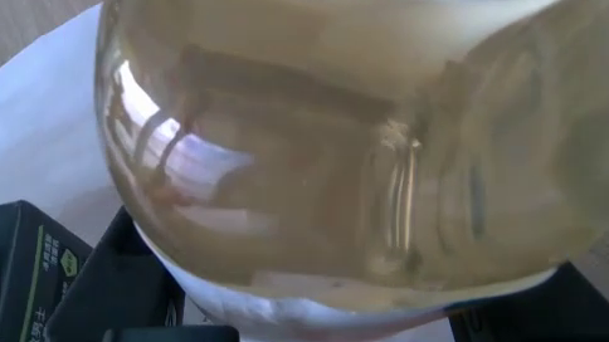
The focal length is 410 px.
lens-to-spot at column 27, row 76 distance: 19 cm
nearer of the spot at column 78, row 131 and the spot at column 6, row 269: The spot at column 6, row 269
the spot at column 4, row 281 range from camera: 10 cm
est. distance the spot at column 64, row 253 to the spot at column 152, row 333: 9 cm
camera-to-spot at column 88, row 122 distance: 20 cm
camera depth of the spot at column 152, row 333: 6 cm
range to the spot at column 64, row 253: 13 cm
